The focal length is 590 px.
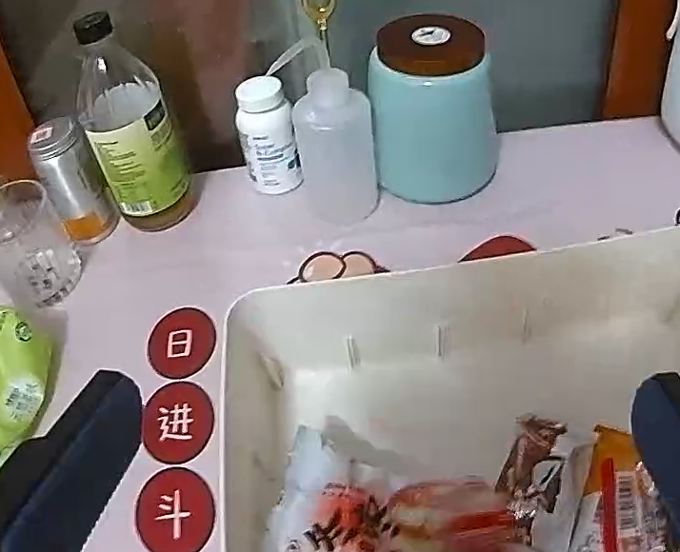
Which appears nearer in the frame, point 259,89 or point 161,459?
point 161,459

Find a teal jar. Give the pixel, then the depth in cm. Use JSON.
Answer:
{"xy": [433, 119], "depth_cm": 42.7}

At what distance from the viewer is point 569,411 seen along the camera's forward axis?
353mm

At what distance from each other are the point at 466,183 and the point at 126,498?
35.7 cm

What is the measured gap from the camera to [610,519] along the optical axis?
0.278 meters

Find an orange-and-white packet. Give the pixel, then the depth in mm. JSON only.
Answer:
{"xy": [614, 519], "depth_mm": 277}

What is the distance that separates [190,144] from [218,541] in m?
0.388

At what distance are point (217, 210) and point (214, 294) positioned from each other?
9.8 cm

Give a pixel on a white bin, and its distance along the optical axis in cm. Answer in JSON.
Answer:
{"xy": [481, 271], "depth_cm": 33.8}

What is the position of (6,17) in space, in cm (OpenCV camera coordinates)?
(-31.3, -22.6, 43.8)

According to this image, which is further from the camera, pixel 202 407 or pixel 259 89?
pixel 259 89

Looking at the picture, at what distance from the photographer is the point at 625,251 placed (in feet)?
1.109

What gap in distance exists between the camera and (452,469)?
0.340 metres

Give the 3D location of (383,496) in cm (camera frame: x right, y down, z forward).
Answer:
(2.0, 11.2, 28.2)

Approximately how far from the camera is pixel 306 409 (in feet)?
1.244

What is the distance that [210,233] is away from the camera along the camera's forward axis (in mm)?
500

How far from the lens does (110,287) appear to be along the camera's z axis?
0.471m

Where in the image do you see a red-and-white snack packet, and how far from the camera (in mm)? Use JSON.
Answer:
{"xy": [424, 528], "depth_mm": 273}

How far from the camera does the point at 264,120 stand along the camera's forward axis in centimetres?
46.6

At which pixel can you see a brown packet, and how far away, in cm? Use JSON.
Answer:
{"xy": [533, 452], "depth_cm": 32.6}

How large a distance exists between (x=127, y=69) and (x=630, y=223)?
1.418 feet

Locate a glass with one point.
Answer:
[24,243]

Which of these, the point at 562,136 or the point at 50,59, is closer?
the point at 50,59
